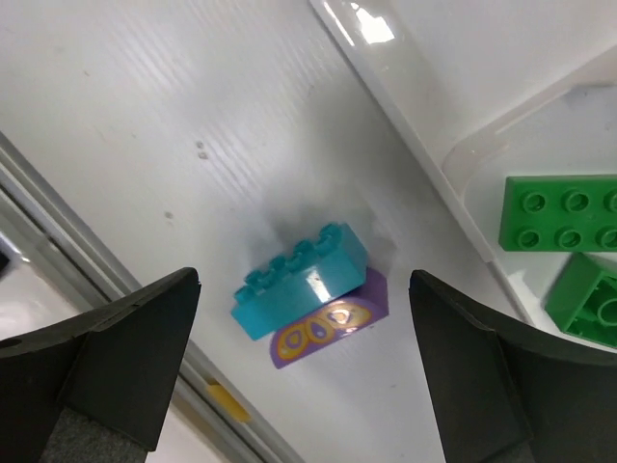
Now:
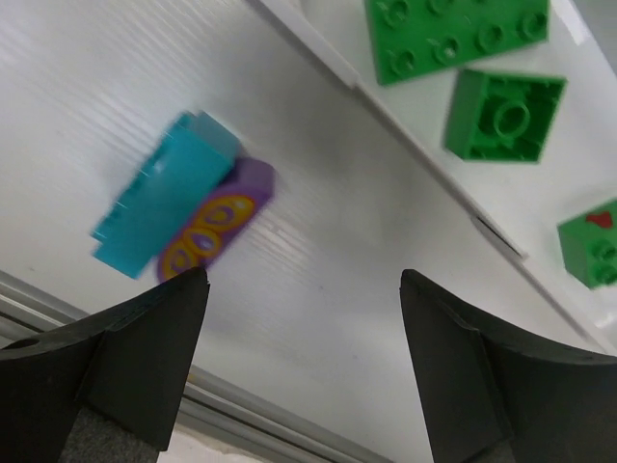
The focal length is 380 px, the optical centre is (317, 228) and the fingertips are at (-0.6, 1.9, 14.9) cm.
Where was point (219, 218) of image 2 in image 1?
[338, 318]
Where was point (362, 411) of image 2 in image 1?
out of view
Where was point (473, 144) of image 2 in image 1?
[574, 320]
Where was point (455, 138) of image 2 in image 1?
[556, 306]
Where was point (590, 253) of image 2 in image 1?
out of view
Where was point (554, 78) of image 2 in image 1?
out of view
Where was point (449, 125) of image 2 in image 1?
[552, 292]
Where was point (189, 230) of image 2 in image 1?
[311, 318]
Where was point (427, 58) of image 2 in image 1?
[550, 241]
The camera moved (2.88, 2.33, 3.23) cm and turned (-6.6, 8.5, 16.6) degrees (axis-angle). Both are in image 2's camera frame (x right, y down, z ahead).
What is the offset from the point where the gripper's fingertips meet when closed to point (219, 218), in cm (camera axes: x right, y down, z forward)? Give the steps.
In image 1: (338, 318)
Lens distortion: small
With the camera's turn undone = (338, 318) rotated by (6.6, -8.5, -16.6) degrees = (301, 272)
Shift in x = 301 - 219 = 82 px
Pixels from centre = 301 - 317 = -16 px
Depth = (focal length * move right - pixels from centre * move ahead) / shift = (380 * 2.88 - (-16) * 3.23) / 82 = (1094.4 - (-51.68)) / 82 = 1146.08 / 82 = 14.0 cm
Right of the camera = (x - centre x) * depth / focal length = (219 - 317) * 14.0 / 380 = -3.6 cm
Down from the camera = (y - centre y) * depth / focal length = (218 - 228) * 14.0 / 380 = -0.4 cm
Offset = (right, down, depth) - fingertips = (-3.6, -0.4, 14.0) - (-0.6, 1.9, 14.9) = (-3.0, -2.3, -0.9) cm
Is that point where the fingertips would close? no
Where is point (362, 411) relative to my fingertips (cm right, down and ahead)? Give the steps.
In image 1: out of view, so can't triangulate
Depth by eye ~ 25.0 cm
Right of the camera = (x - centre x) * depth / focal length = (362 - 317) * 25.0 / 380 = 3.0 cm
Down from the camera = (y - centre y) * depth / focal length = (411 - 228) * 25.0 / 380 = 12.0 cm
Offset = (right, down, depth) - fingertips = (3.0, 12.0, 25.0) - (-0.6, 1.9, 14.9) = (3.6, 10.1, 10.1) cm
Is that point where the fingertips would close? no
